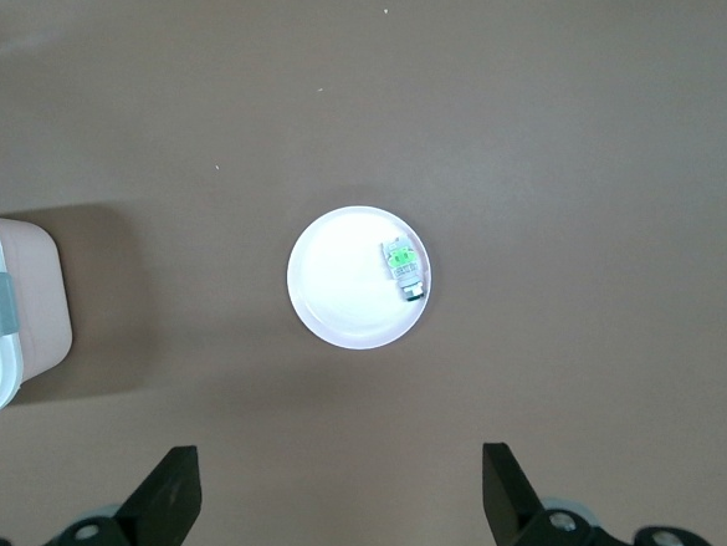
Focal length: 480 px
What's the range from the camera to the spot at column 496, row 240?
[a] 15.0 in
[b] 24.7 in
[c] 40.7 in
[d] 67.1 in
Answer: [b] 24.7 in
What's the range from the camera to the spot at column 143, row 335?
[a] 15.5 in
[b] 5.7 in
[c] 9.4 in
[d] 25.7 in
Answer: [d] 25.7 in
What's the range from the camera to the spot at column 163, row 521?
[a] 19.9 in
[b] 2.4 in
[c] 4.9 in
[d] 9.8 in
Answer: [c] 4.9 in
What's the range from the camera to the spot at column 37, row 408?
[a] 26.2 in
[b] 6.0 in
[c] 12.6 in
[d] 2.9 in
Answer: [a] 26.2 in
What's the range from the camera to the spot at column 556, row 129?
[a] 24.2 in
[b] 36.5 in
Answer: [a] 24.2 in
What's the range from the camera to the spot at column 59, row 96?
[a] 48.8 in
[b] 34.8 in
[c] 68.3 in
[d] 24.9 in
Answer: [d] 24.9 in
